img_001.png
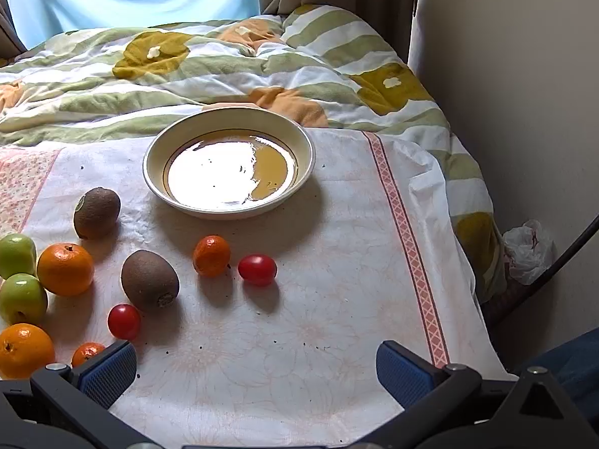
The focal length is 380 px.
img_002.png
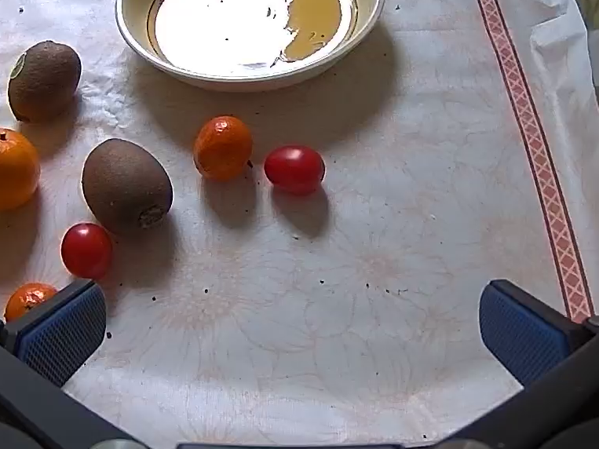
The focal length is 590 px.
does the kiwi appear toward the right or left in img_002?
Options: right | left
left
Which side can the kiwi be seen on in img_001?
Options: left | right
left
